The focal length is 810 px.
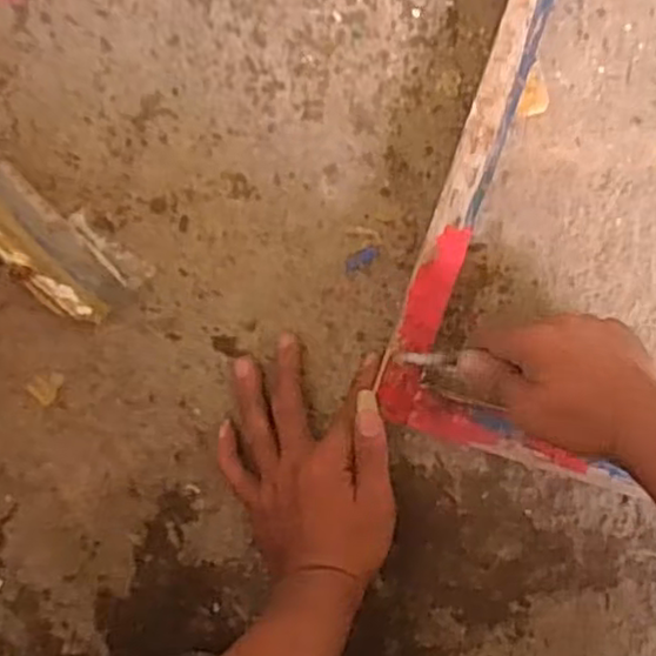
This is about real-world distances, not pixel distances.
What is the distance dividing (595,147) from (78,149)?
353 mm

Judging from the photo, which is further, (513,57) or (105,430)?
(105,430)

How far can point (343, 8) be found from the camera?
56.6cm

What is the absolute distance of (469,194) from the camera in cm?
53.1

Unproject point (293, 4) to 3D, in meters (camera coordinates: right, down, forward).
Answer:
(-0.020, -0.220, 0.568)

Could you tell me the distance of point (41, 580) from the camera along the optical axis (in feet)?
1.948

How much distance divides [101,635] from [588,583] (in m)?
0.341

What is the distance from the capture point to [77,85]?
22.59 inches

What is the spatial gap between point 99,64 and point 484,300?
0.984ft

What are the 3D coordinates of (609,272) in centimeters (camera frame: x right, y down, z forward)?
(20.5, -4.1, 56.3)

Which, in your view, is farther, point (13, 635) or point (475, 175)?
point (13, 635)

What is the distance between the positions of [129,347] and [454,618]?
0.296 metres

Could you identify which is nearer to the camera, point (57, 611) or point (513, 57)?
point (513, 57)

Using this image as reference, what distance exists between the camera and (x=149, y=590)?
0.591 metres

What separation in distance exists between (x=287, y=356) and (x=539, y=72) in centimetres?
26.6

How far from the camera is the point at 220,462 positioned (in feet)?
1.884

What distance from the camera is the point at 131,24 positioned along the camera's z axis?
57.1cm

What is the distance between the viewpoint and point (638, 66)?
557mm

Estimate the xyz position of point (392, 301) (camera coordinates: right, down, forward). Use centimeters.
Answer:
(4.8, -1.9, 57.4)

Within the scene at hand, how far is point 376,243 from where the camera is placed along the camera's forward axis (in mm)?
574

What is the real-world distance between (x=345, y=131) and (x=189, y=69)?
0.356 ft
